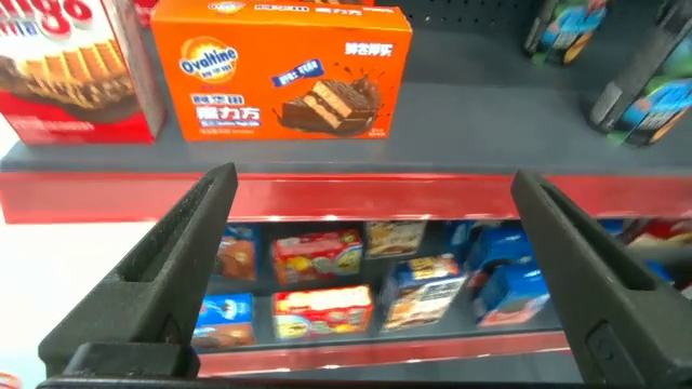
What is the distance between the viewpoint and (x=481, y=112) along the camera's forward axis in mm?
366

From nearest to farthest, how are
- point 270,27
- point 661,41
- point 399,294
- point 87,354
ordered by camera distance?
point 87,354 → point 270,27 → point 661,41 → point 399,294

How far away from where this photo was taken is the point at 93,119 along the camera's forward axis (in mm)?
253

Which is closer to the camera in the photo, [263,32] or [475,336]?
[263,32]

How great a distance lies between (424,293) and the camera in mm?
529

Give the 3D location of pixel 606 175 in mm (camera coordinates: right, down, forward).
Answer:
(239, -21, 331)

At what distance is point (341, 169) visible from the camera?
283 millimetres

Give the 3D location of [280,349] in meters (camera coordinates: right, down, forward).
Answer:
(-0.106, 0.240, 0.565)

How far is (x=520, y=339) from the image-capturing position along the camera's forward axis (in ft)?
2.091

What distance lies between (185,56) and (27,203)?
162 millimetres

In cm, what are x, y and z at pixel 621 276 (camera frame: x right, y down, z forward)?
(6.6, 1.9, 8.6)

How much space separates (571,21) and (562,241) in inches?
16.97

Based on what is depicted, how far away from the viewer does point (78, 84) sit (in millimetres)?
234

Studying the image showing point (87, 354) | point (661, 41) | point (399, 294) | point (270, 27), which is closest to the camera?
point (87, 354)

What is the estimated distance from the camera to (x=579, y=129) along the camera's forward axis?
0.371 m

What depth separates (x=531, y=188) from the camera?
11.5 cm

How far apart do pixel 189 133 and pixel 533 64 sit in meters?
0.422

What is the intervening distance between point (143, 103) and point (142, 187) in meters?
0.060

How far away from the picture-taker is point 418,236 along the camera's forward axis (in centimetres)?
67.5

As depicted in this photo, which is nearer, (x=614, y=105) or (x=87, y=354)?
(x=87, y=354)

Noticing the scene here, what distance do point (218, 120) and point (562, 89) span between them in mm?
388

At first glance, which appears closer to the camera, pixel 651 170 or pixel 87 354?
pixel 87 354

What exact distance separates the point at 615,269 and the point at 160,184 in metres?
0.268
